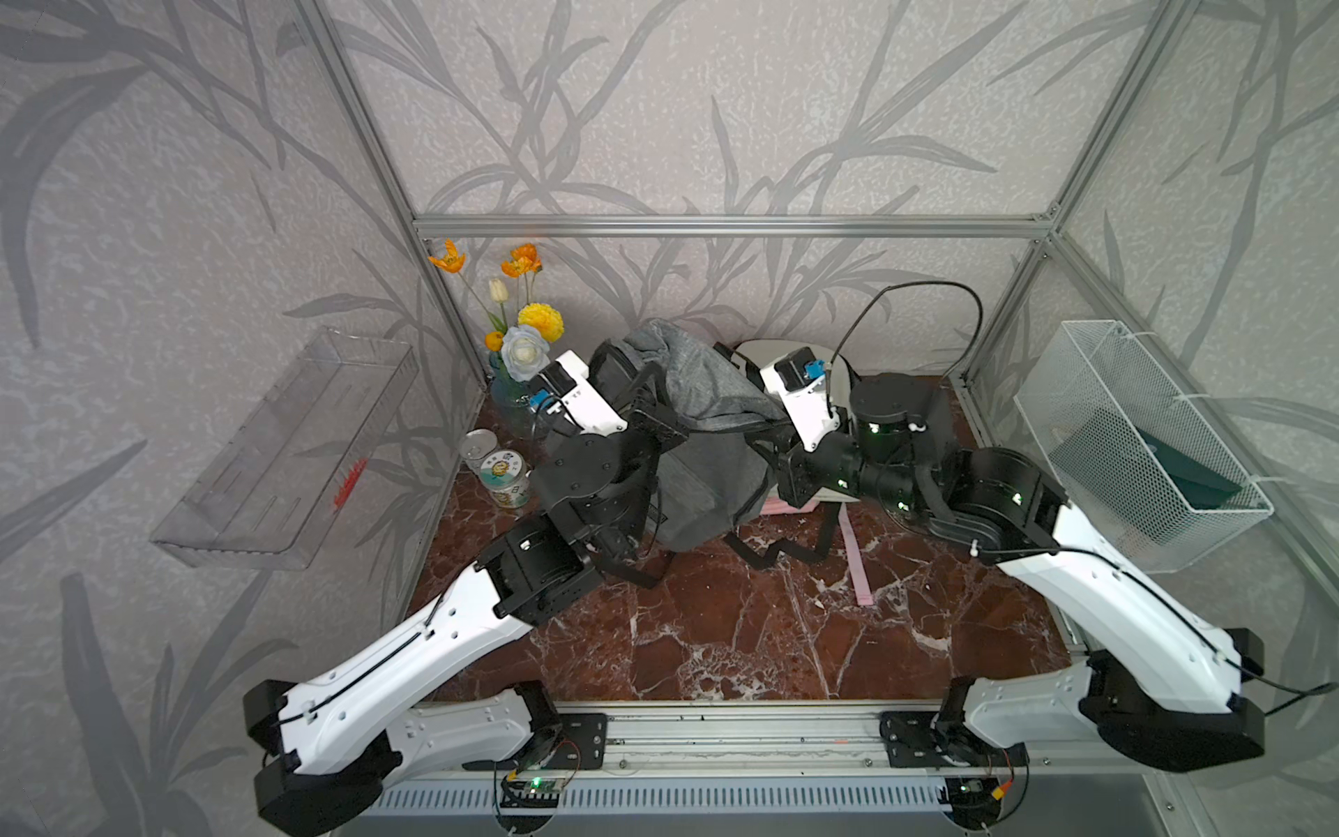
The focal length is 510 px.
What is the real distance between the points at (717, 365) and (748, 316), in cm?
64.8
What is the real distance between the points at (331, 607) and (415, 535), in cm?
21.6
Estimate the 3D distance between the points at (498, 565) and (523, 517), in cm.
4.8
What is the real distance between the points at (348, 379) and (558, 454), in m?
0.633
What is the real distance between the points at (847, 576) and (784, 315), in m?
0.573
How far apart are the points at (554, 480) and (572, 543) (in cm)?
6.1
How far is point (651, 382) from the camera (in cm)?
55.9
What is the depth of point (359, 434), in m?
0.660
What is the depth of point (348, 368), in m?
0.821
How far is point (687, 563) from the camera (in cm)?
93.1
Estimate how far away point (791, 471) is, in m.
0.483
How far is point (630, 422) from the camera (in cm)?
48.7
